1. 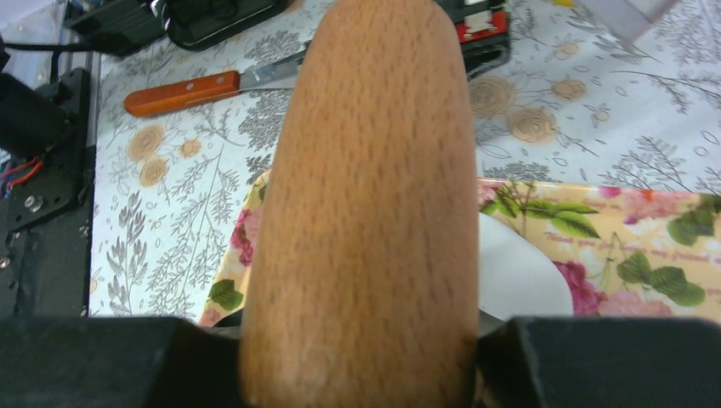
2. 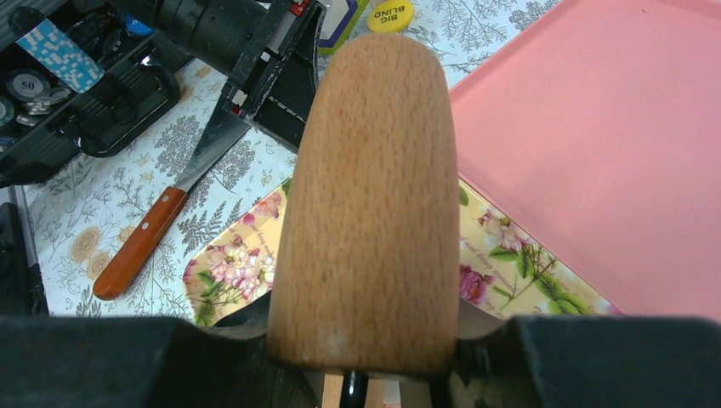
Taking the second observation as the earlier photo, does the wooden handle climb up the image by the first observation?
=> Yes.
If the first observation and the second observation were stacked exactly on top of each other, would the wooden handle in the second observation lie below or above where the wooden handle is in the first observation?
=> Below.
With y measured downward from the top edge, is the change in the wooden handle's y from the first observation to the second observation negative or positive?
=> Positive.
